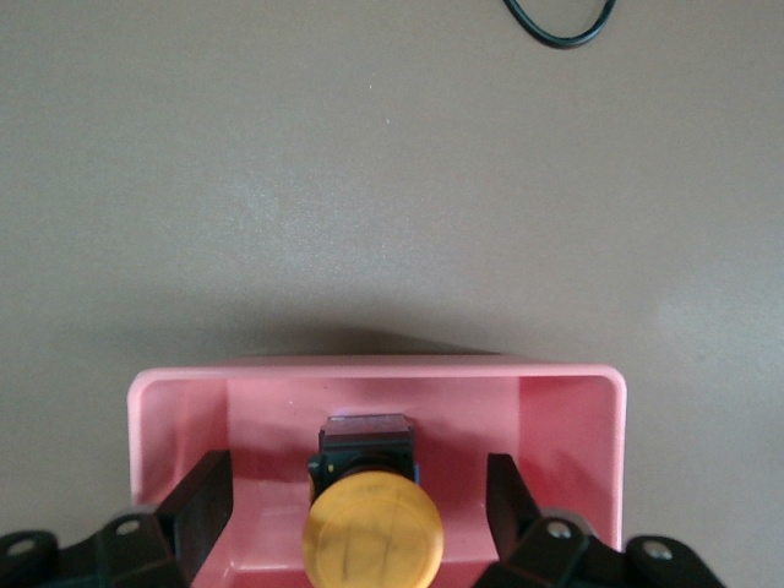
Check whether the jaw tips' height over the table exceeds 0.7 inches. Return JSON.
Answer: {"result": true}
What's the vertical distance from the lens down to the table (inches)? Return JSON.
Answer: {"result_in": 8.1}
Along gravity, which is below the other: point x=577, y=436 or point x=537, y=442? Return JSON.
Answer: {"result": "point x=537, y=442"}
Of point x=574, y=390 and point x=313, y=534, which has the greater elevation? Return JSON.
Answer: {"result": "point x=313, y=534"}
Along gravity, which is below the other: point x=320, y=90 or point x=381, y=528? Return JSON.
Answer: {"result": "point x=320, y=90"}
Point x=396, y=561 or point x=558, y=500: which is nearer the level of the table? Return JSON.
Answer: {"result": "point x=558, y=500"}
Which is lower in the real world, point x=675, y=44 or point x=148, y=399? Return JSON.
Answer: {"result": "point x=675, y=44"}
